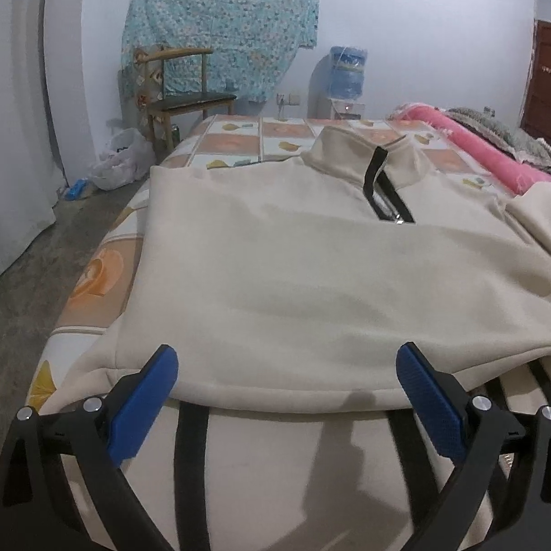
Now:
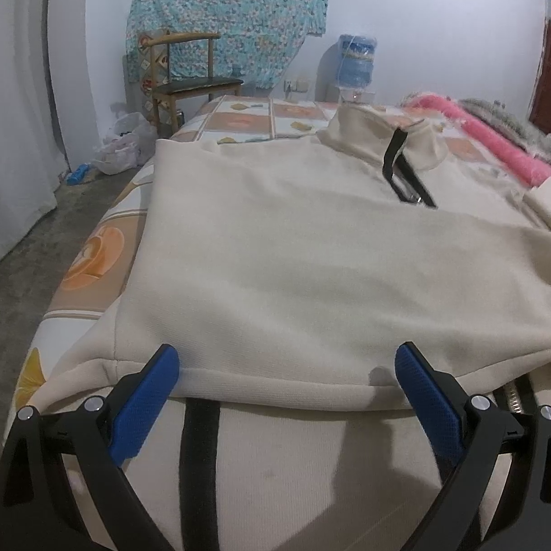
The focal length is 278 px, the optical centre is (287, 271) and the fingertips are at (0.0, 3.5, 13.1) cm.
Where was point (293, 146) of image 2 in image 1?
[277, 170]
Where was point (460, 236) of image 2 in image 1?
[434, 251]
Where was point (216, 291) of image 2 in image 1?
[205, 309]
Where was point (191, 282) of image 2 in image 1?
[183, 301]
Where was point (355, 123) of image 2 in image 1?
[337, 143]
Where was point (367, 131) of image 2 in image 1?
[349, 151]
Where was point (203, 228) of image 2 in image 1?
[193, 252]
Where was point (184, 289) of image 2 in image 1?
[177, 307]
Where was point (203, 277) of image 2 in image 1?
[194, 297]
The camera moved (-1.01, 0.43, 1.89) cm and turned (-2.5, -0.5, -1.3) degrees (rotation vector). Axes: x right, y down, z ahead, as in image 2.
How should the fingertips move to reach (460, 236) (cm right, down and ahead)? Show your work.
Same point in image 1: (434, 251)
Lens distortion: too large to triangulate
Depth ≈ 19.4 cm
Right of the camera ≈ 14.1 cm
Down from the camera ≈ -2.8 cm
Offset = (right, down, depth) - fingertips = (14.1, -2.8, 19.4) - (0.0, 3.5, 13.1) = (14.1, -6.3, 6.3) cm
Would closing now pinch that exact spot? no
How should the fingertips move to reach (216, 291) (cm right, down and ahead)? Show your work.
Same point in image 1: (205, 309)
Lens distortion: small
Corrected for the turn = (205, 309) rotated by (2.5, 0.5, 1.3) degrees = (207, 295)
Disparity in x = 207 - 216 = -9 px, too small to triangulate
Depth ≈ 14.1 cm
Right of the camera = (x - centre x) × depth / focal length = (216 - 287) × 14.1 / 278 = -3.6 cm
Down from the camera = (y - centre y) × depth / focal length = (291 - 271) × 14.1 / 278 = 1.0 cm
Offset = (right, down, depth) - fingertips = (-3.6, 1.0, 14.1) - (0.0, 3.5, 13.1) = (-3.6, -2.5, 1.0) cm
Would closing now pinch that exact spot? no
